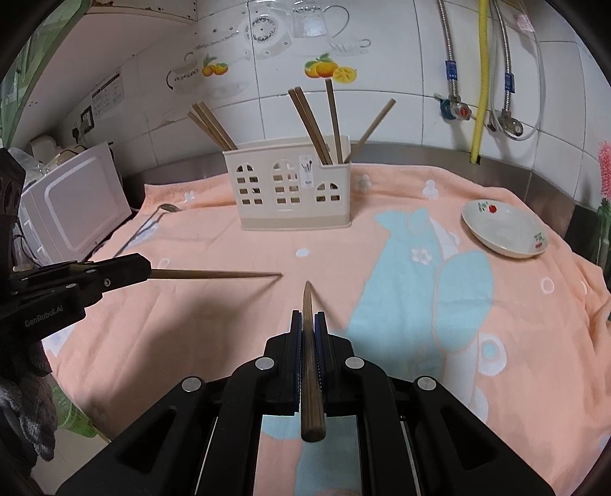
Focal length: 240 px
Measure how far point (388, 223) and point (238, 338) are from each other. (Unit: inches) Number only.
11.9
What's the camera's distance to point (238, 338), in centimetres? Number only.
23.1
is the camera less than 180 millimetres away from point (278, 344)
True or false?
True
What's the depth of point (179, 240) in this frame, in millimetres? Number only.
393
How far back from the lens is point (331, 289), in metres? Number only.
0.277
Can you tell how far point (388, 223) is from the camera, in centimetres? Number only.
38.7
